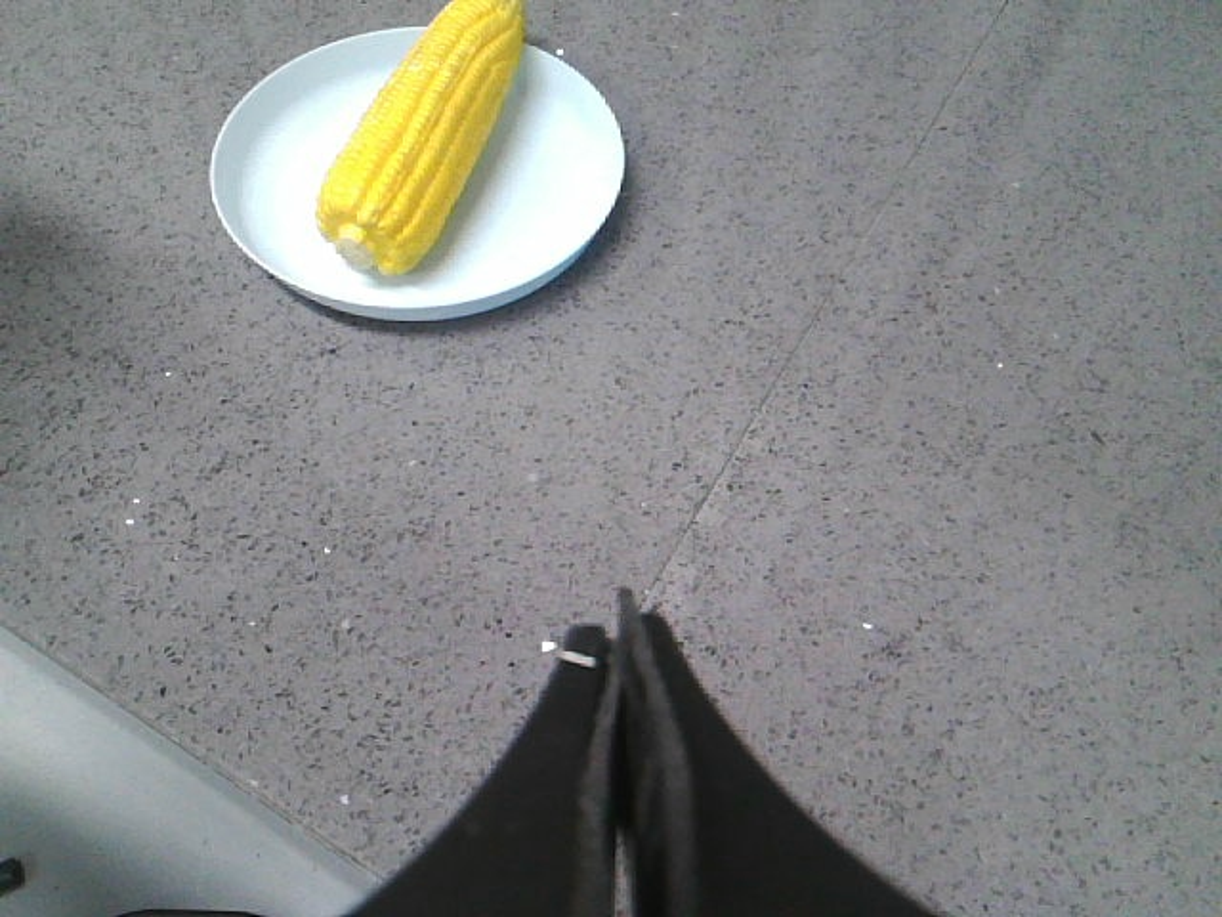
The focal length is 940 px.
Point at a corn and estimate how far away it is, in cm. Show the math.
Location: (392, 186)
Edges: (374, 101), (480, 154)
Size in the image = sqrt((480 - 374)**2 + (154 - 101)**2) = 119 px
Physical size ~ 4.9 cm
Distance from the camera = focal length * physical size / size in the image = 940 * 4.9 / 119 = 38.7 cm
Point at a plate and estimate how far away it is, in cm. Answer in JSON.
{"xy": [541, 191], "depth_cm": 44.0}
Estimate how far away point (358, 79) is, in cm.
47.3
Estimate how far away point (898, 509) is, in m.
0.361
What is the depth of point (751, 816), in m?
0.073
